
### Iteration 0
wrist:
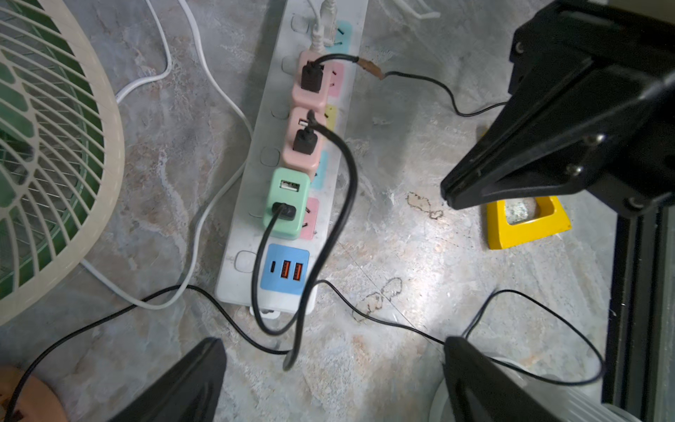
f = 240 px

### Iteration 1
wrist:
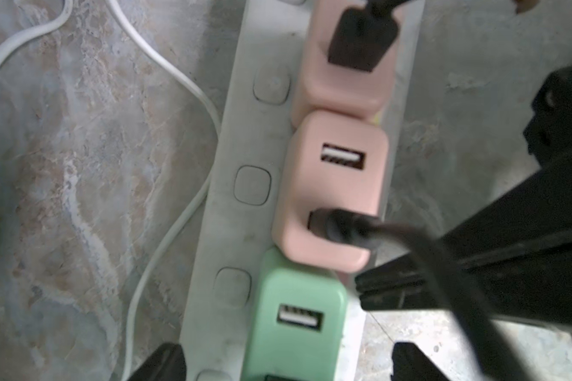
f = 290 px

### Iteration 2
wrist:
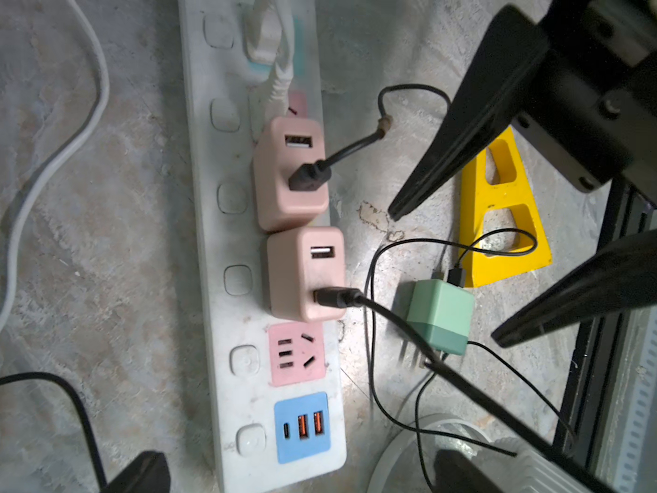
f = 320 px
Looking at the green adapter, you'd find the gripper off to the left in this shot.
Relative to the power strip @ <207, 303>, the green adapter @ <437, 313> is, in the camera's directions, 15 cm to the right, 1 cm down and 6 cm forward.
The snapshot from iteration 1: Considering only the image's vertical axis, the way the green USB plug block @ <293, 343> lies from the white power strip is down.
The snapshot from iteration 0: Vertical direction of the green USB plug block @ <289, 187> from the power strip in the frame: up
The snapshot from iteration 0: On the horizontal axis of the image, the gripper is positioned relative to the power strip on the right.
